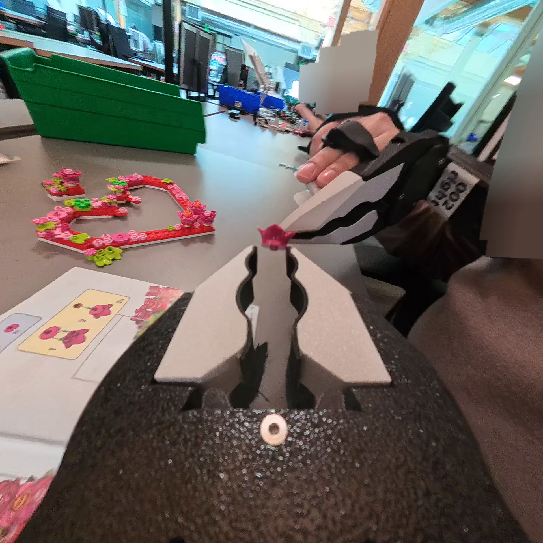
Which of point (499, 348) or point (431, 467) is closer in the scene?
point (431, 467)

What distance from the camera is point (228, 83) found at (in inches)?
91.25

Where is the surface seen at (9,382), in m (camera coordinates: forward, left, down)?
(0.126, 0.145, 0.061)

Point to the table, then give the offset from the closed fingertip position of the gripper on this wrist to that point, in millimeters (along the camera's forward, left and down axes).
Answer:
(235,176), offset (331, 77, -187)

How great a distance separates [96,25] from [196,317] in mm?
6373

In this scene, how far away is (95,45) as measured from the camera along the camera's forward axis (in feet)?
12.788

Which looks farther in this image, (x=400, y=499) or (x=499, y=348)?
(x=499, y=348)

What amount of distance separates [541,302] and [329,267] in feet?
0.612

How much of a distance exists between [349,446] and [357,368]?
0.022m

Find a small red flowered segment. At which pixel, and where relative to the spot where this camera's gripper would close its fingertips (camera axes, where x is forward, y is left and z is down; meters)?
(63,185), offset (0.122, 0.251, -0.088)

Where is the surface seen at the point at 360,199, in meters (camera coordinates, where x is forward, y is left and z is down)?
(0.159, -0.062, -0.050)

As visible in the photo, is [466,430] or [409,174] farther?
[409,174]

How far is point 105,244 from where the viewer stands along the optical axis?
0.225m

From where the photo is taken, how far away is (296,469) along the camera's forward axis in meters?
0.044

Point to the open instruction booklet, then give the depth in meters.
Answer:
(58, 338), 0.151 meters

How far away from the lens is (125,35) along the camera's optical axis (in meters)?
3.513

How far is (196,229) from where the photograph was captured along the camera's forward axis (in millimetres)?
283

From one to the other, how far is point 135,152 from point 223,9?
6.720m

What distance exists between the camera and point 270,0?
4554 mm

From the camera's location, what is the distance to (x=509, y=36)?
280.2 centimetres
